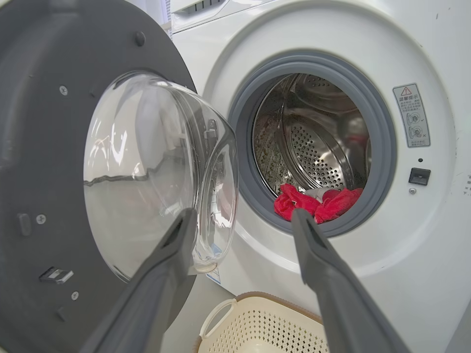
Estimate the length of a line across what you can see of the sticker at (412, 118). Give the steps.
Real span ≈ 8.2 cm
Edges: (404, 85), (420, 146)
Apparent span = √((420 − 404)² + (146 − 85)²) = 63 px
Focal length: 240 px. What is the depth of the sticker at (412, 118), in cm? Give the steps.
Distance = focal length × real span ÷ apparent span = 240 × 8.2 ÷ 63 = 31.2 cm
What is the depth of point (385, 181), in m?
0.349
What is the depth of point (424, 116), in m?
0.296
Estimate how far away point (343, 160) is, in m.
0.742
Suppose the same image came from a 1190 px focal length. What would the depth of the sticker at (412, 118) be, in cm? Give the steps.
Distance = focal length × real span ÷ apparent span = 1190 × 8.2 ÷ 63 = 154.9 cm
